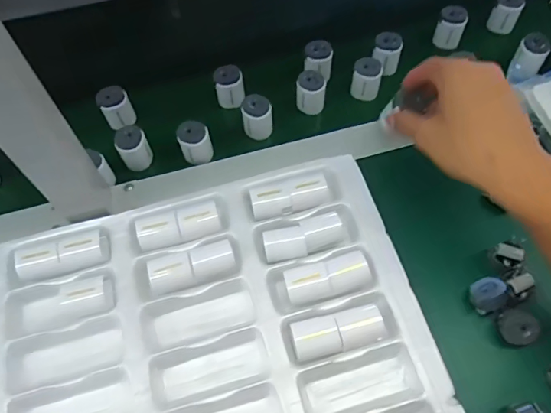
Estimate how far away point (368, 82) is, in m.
0.496
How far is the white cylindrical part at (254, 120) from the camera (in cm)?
49.1
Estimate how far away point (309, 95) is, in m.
0.491
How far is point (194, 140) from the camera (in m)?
0.465
